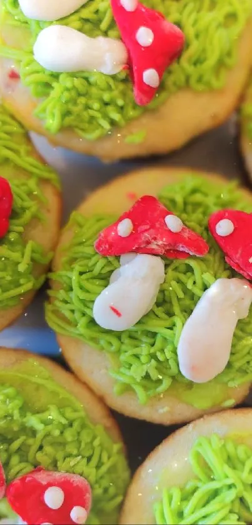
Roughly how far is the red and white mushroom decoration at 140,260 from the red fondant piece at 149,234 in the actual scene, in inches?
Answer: 0.3 inches
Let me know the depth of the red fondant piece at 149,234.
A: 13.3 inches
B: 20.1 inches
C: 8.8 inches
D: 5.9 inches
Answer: C
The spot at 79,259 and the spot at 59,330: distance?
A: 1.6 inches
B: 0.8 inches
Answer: B
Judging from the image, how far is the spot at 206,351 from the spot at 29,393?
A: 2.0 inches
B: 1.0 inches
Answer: A
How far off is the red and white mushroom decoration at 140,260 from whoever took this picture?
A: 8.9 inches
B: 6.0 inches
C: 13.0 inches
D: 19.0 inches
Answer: A
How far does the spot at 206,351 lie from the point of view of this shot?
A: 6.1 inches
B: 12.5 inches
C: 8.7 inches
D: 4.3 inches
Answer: C
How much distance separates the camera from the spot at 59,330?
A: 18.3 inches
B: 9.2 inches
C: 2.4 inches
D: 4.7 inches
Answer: B
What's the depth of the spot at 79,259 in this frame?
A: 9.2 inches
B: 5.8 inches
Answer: A
